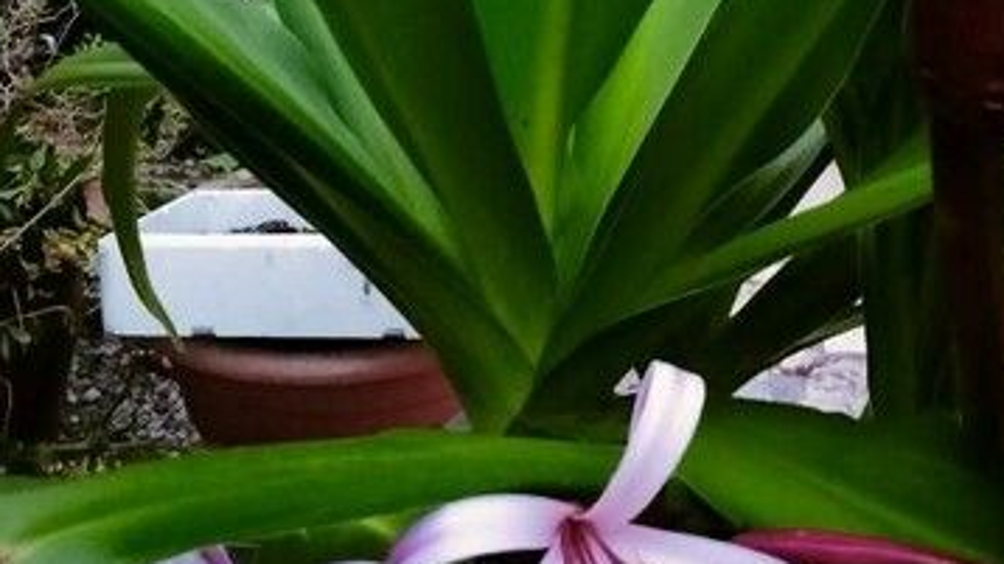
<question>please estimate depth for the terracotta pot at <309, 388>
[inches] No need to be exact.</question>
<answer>78 inches.</answer>
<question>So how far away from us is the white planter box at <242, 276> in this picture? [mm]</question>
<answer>1998 millimetres.</answer>
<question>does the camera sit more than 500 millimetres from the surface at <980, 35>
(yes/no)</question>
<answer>Yes.</answer>
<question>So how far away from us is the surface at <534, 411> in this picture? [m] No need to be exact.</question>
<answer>1.18 metres.</answer>
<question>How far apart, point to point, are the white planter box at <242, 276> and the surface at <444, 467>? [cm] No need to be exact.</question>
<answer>104 centimetres.</answer>
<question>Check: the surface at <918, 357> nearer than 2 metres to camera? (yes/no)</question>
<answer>Yes.</answer>
